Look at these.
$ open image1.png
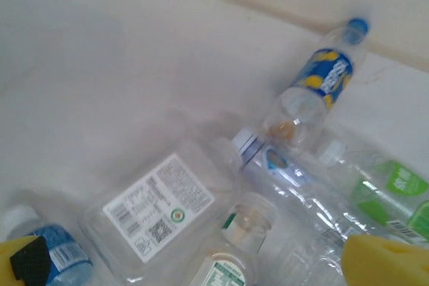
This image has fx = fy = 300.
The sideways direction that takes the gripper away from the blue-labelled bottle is left.
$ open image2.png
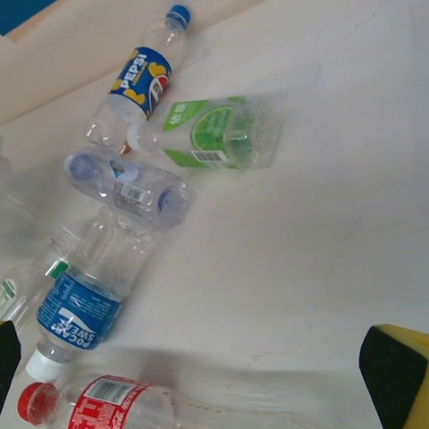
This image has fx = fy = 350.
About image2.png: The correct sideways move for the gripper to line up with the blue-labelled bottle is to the left.
